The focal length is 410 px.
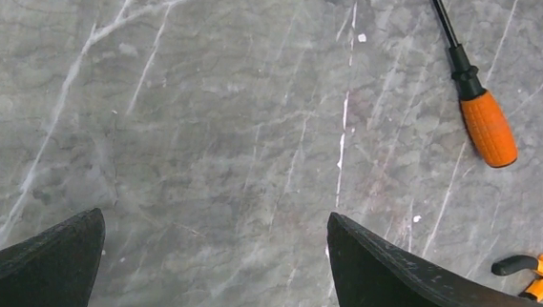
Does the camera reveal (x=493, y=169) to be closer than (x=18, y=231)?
No

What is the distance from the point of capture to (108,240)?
192 mm

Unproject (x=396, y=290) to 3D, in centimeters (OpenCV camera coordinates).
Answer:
(2.7, 3.0, 9.1)

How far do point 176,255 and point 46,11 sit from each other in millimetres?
132

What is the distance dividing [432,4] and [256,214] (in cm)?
21.1

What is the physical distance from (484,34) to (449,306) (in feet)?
1.139

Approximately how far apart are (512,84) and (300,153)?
247 millimetres

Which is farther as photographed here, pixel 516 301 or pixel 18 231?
pixel 18 231

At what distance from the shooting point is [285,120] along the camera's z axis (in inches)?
9.84

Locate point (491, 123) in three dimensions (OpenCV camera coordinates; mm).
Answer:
(169, -23, 335)

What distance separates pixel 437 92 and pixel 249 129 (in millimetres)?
172

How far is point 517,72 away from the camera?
39.6 centimetres

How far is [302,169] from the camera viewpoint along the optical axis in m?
0.259

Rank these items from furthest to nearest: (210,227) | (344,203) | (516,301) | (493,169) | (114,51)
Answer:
1. (493,169)
2. (344,203)
3. (210,227)
4. (114,51)
5. (516,301)

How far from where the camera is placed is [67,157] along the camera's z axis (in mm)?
180

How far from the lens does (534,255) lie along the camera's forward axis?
43.6cm

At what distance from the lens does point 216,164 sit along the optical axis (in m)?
0.225

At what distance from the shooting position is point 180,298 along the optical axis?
0.215m

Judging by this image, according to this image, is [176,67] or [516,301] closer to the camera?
[516,301]

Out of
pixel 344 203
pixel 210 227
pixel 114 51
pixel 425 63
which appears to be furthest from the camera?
pixel 425 63

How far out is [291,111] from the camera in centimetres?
25.2

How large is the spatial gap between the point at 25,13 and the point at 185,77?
78 millimetres

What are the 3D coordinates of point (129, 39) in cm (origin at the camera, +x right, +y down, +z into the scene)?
(-6.9, -5.5, 19.5)
